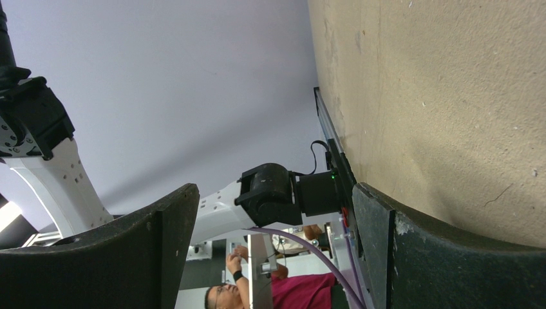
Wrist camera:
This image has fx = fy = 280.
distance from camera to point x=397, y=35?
140 mm
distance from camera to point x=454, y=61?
96 mm
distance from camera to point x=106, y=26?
540 mm
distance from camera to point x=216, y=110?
649 mm
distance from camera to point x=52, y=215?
389 mm
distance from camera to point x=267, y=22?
545 mm
